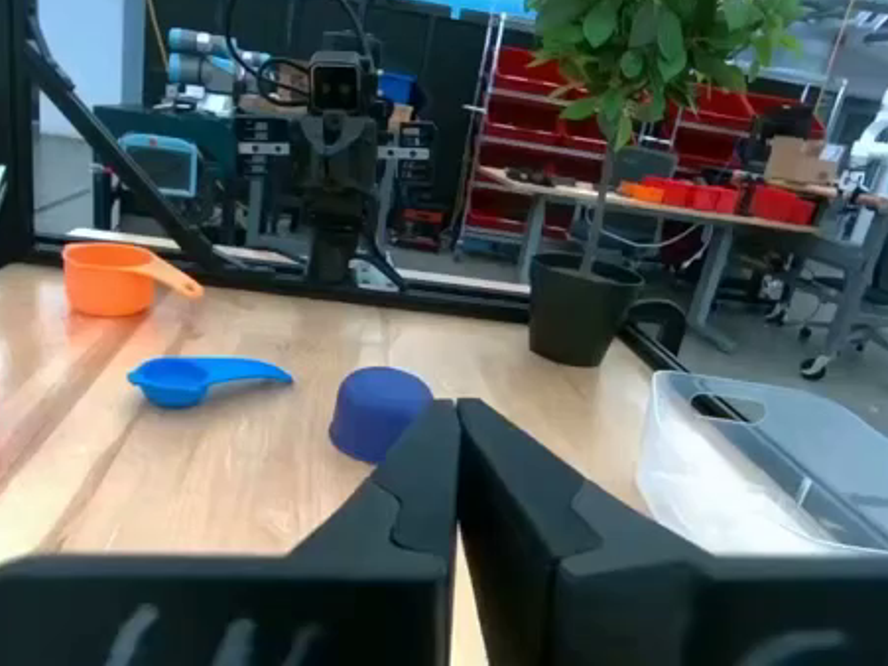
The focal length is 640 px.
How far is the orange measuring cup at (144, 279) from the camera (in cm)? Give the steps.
True size ≈ 11.4 cm
Edges: (65, 279), (193, 279)
Apparent size = 193 − 65 = 128 px
Depth = focal length × true size / apparent size = 640 × 11.4 / 128 = 57.0 cm
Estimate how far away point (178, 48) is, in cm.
237.3
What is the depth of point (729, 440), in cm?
47.2
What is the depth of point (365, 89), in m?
0.576
